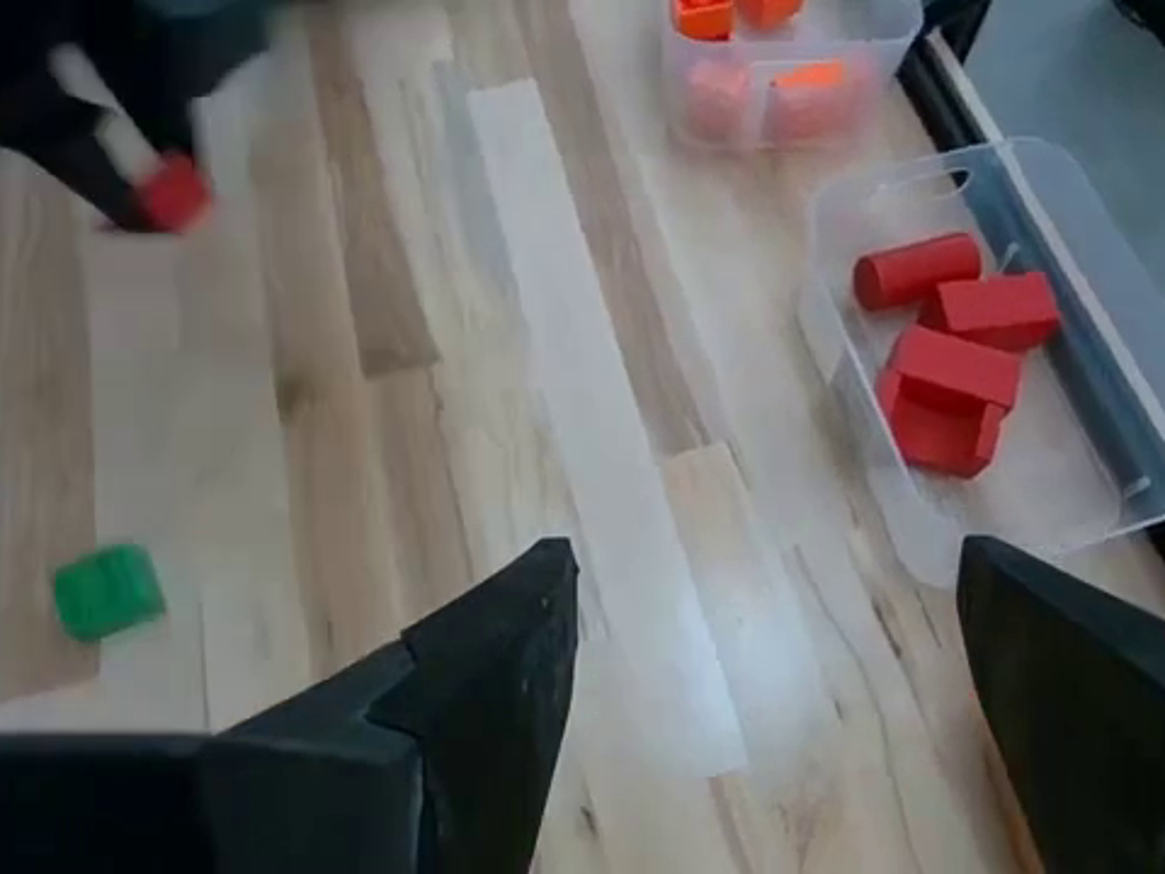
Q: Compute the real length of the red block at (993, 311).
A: 0.069 metres
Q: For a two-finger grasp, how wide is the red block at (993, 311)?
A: 0.035 metres
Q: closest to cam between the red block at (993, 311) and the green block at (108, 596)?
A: The green block
